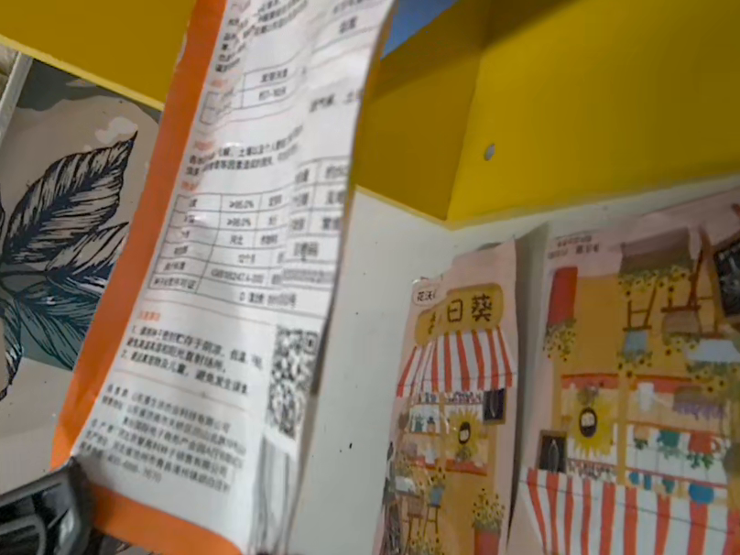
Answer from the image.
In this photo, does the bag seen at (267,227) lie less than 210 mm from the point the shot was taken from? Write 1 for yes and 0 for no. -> 1
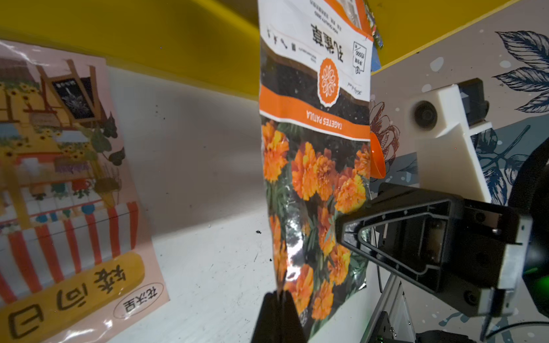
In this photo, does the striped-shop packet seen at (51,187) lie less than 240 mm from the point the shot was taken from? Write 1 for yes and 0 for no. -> 1
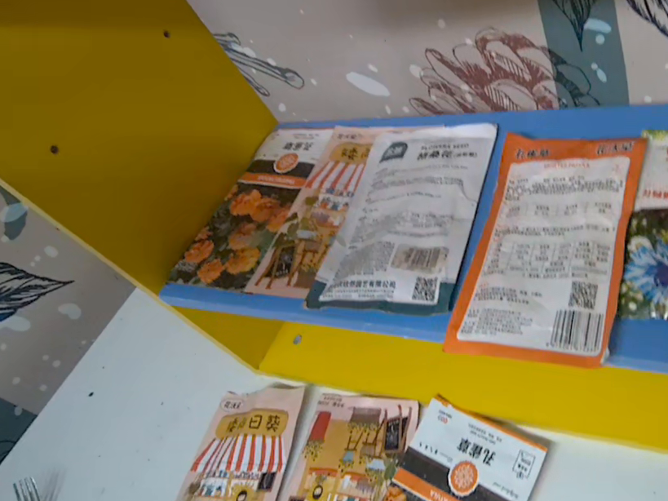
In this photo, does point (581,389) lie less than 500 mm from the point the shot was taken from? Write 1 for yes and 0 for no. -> 1
